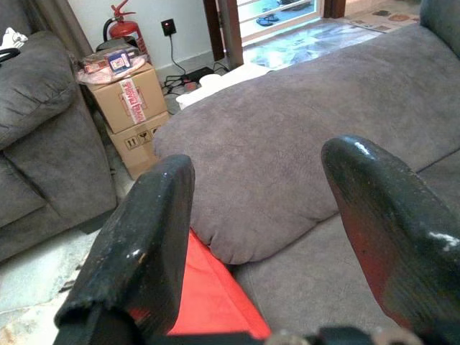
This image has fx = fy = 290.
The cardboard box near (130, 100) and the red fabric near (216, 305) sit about 83.8cm from each other.
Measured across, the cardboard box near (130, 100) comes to 21.3cm.
